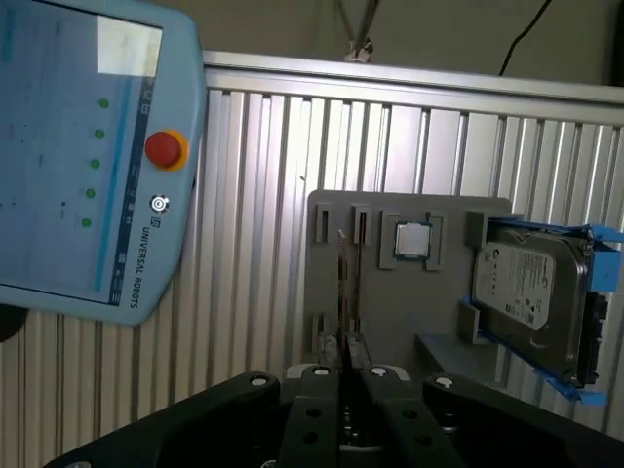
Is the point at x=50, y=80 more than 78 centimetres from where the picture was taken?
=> no
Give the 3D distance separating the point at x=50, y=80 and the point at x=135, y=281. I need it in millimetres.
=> 198 millimetres
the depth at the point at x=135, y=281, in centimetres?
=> 36.2 centimetres
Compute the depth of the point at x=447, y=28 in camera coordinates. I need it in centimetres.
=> 102.7 centimetres
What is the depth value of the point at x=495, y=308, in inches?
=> 13.6 inches
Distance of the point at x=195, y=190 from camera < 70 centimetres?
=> yes
